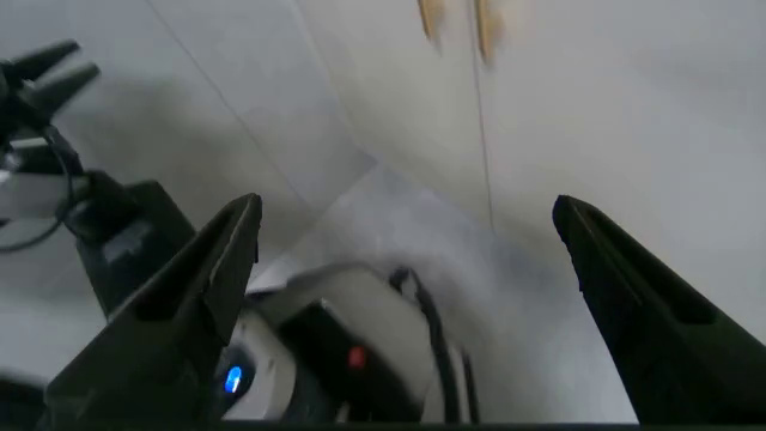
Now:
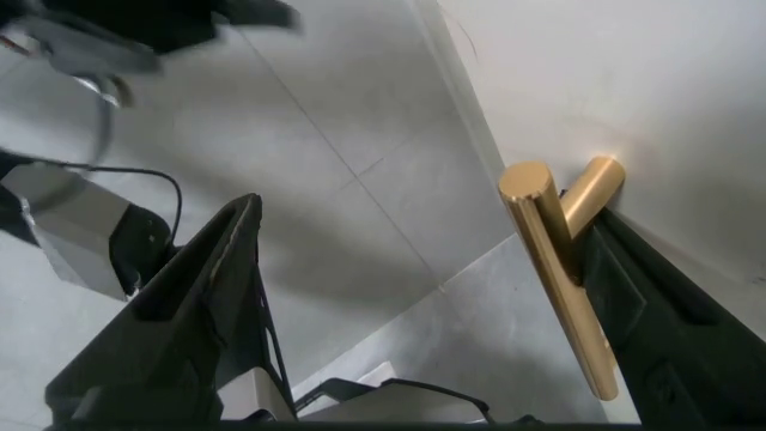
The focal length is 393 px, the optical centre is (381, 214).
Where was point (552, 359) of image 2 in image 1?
[410, 253]
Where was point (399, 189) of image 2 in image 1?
[273, 135]
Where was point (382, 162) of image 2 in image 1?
[256, 110]
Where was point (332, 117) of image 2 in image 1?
[210, 68]
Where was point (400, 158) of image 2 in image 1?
[271, 106]
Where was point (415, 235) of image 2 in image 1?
[291, 177]
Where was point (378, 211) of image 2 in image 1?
[257, 156]
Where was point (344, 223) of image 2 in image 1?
[228, 168]
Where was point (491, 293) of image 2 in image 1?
[358, 220]
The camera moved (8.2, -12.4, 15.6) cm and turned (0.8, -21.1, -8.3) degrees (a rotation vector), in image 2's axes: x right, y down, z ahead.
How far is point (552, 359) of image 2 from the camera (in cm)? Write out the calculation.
Same point in image 1: (410, 253)
Lens distortion: small
Without the rotation = (410, 253) rotated by (-0.8, 21.1, 8.3) degrees = (559, 278)
Shift in y = 278 - 359 = -81 px
Pixels from centre = 278 - 214 = 64 px
Depth = (focal length * move down - pixels from centre * move ahead) / shift = (393 * (-12.4) - 64 * 15.6) / (-81) = (-4873.2 - 998.4) / (-81) = -5871.6 / (-81) = 72.5 cm
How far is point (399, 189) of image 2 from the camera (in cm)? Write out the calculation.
Same point in image 1: (273, 135)
Lens distortion: small
Without the rotation = (273, 135) rotated by (-0.8, 21.1, 8.3) degrees = (432, 139)
Shift in y = 139 - 189 = -50 px
Pixels from centre = 139 - 214 = -75 px
Depth = (focal length * move down - pixels from centre * move ahead) / shift = (393 * (-12.4) - (-75) * 15.6) / (-50) = (-4873.2 - (-1170)) / (-50) = -3703.2 / (-50) = 74.1 cm
